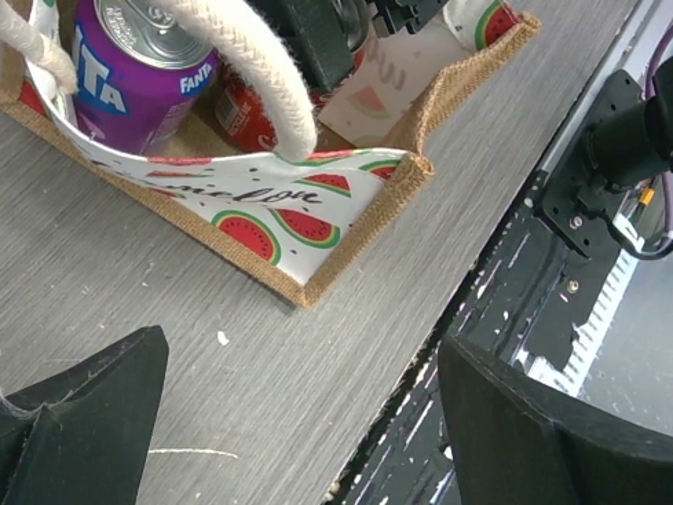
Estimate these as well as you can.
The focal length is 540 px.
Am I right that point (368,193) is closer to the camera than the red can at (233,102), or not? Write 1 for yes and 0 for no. 1
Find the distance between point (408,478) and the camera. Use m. It's about 0.361 m away.
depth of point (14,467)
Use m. Maybe 0.070 m.
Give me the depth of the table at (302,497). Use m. Somewhere near 0.328 m.
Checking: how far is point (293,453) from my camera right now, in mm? Point (293,453) sits about 333 mm away.
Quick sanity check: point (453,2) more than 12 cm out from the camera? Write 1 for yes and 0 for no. 1
